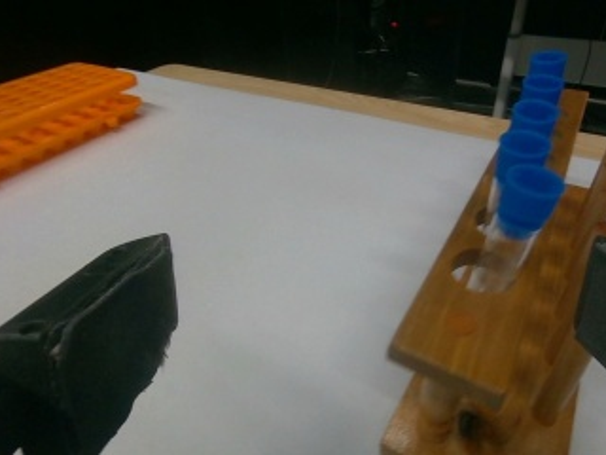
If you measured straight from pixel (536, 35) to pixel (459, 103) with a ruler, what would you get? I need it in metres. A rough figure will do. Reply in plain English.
I get 0.52 m.
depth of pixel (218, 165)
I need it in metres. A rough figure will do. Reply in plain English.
I'd say 0.39 m.
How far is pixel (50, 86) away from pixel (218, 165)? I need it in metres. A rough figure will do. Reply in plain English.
I get 0.24 m.
